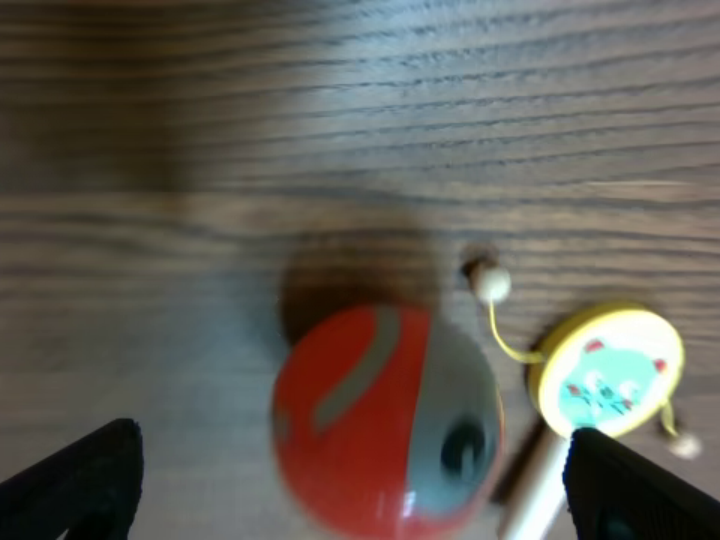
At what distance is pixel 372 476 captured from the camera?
0.096m

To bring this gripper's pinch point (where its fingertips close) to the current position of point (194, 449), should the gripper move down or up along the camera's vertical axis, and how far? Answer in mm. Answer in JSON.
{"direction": "down", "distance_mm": 25}

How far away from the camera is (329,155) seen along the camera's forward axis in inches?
4.79

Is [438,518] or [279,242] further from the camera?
[279,242]

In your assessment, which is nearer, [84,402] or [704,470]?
[84,402]

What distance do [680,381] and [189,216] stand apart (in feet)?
0.581

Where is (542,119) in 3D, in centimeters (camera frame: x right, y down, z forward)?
(4.7, -3.9, 12.5)

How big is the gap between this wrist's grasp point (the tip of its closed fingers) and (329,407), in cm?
1.0

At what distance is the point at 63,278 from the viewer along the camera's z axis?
126 mm

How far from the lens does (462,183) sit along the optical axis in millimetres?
130

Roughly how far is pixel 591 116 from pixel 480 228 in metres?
0.040

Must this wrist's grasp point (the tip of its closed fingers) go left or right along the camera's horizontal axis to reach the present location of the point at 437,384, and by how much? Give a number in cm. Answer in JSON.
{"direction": "right", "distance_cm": 1.7}

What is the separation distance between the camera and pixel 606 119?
12.7 cm

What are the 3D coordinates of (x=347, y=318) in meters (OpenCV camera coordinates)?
(-0.003, 0.012, 0.118)

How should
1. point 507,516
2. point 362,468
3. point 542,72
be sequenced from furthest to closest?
point 507,516 > point 542,72 > point 362,468

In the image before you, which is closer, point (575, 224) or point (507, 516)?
point (575, 224)

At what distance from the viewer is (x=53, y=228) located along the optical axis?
120 mm

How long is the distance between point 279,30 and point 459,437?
3.76 inches

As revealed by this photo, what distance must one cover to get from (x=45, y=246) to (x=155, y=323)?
33 millimetres

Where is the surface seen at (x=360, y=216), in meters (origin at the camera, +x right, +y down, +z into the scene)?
(0.000, -0.014, 0.130)

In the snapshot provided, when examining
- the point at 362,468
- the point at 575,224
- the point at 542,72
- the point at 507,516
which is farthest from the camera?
the point at 507,516

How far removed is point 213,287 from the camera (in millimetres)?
133

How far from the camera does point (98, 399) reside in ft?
0.473

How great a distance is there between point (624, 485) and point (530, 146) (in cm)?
8.5

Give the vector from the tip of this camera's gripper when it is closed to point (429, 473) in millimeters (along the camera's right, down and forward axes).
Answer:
(15, 6, 1)

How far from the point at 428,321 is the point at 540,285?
0.168ft

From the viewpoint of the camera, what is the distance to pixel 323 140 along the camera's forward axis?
0.120 m
